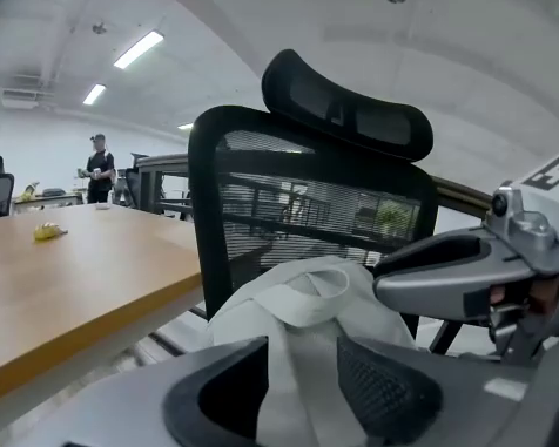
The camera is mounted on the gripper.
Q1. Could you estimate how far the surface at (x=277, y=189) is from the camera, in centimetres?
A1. About 28.5 cm.

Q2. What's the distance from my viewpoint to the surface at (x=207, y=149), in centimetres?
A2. About 23.3 cm.

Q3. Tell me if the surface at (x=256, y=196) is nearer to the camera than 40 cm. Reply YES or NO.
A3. YES.

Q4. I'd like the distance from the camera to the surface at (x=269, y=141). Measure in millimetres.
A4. About 274 mm.

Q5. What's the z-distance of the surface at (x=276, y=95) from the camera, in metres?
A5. About 0.245 m.

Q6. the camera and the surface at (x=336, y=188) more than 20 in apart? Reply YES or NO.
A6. NO.

